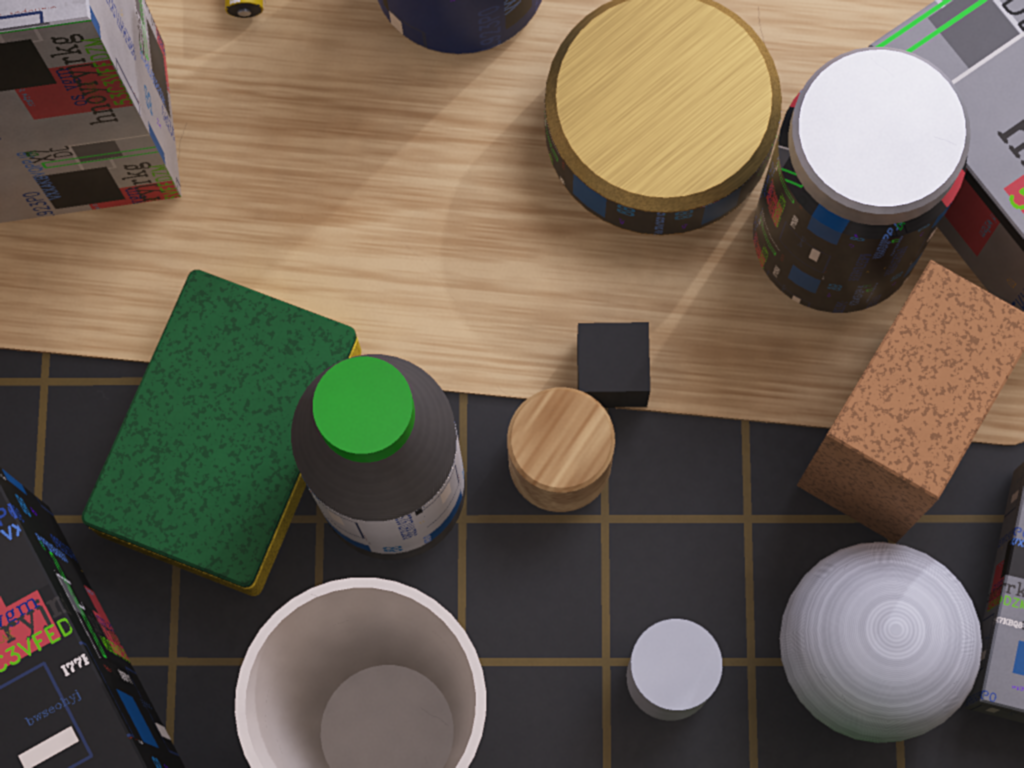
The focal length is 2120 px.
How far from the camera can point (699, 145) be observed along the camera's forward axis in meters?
0.751

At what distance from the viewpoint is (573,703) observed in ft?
2.431

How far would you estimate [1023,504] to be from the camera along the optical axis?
72.7 cm

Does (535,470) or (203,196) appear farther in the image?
(203,196)

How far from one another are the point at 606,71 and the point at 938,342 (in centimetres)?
16.2

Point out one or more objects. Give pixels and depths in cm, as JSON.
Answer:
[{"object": "box", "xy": [917, 404], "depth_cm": 67.6}, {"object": "can", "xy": [661, 113], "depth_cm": 75.4}]

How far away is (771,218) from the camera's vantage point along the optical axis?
2.381 feet

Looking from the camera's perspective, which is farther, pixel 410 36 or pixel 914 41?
pixel 410 36

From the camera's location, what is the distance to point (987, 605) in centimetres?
74.3

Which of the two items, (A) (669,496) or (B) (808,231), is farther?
(A) (669,496)

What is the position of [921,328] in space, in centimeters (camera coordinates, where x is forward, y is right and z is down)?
(68.2, 13.2, -1.8)

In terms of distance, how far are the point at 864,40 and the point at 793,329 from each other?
11.7cm

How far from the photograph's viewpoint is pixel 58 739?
25.60 inches

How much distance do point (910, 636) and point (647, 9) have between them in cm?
24.5

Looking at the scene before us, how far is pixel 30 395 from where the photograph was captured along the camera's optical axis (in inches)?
30.34

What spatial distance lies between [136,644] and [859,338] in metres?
0.282

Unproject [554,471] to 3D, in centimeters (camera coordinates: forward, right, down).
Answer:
(72.1, 1.4, 3.0)

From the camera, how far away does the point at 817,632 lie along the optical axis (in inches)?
27.13
